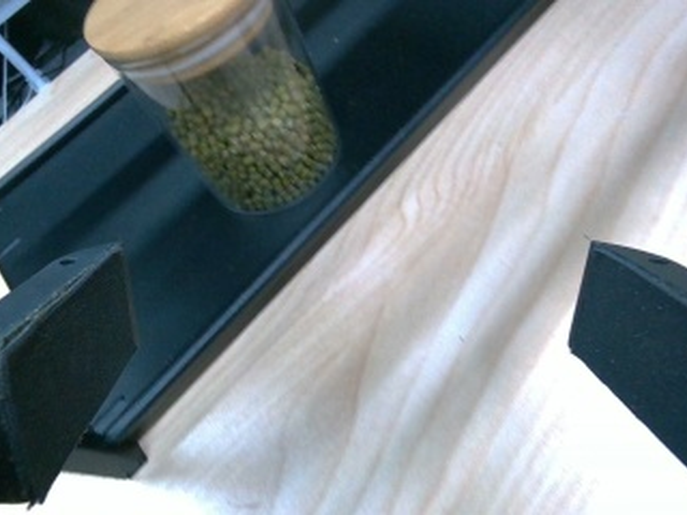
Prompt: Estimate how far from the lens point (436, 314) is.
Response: approximately 16.9 cm

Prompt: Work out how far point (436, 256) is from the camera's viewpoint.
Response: approximately 18.1 cm

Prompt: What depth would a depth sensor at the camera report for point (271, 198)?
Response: approximately 20.4 cm

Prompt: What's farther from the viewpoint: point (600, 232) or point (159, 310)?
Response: point (159, 310)

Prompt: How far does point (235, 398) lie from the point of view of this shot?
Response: approximately 17.2 cm

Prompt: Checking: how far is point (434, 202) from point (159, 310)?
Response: approximately 12.7 cm

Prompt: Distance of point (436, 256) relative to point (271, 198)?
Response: approximately 7.6 cm

